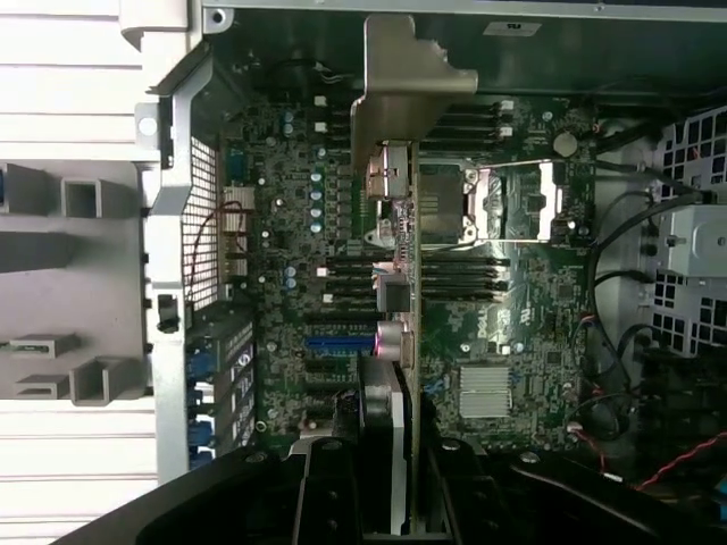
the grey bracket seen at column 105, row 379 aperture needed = 5.8 centimeters
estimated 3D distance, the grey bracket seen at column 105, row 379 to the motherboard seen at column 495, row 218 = 34.1 centimeters
